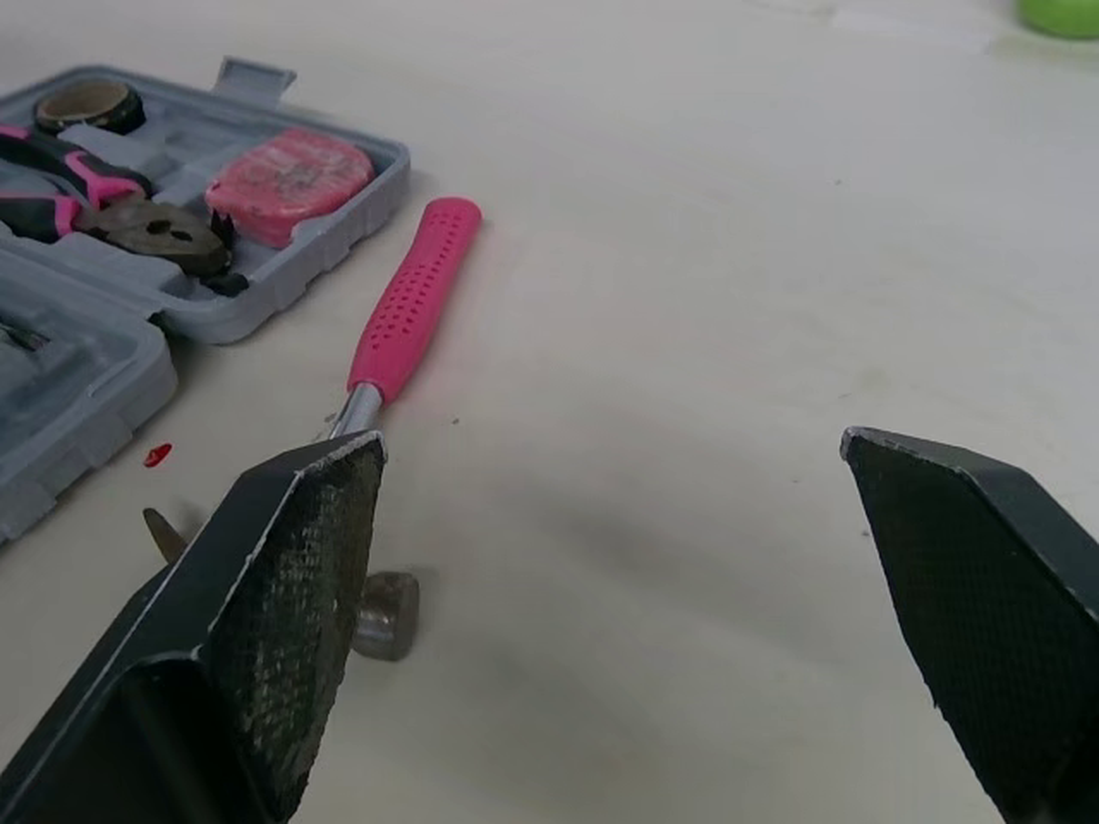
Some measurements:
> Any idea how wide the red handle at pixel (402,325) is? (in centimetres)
2.0 cm.
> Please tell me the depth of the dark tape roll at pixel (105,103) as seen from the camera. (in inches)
12.0 in.
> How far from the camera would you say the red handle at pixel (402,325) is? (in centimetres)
21.2 cm.
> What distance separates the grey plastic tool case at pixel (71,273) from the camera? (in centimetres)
22.0 cm.
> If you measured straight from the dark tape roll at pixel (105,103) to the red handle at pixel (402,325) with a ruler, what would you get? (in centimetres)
21.7 cm.
